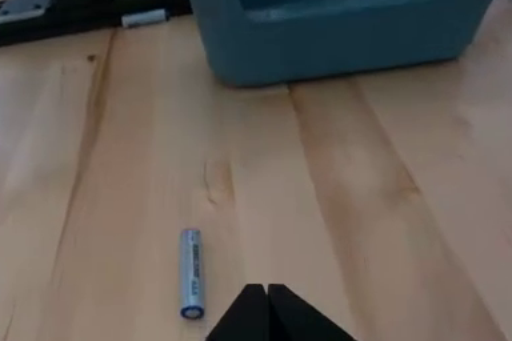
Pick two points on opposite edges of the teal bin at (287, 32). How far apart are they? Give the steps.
Actual size ≈ 16.9 cm
Edge pixels: (202, 35), (472, 35)
Size in the image = 472 - 202 = 270 px
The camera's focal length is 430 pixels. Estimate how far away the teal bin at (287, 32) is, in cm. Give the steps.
Depth = focal length * actual size / size in the image = 430 * 16.9 / 270 = 26.9 cm
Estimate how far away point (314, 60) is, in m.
0.281
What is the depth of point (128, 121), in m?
0.293
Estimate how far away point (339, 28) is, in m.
0.266
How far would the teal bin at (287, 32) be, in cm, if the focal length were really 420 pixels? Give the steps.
Depth = focal length * actual size / size in the image = 420 * 16.9 / 270 = 26.3 cm
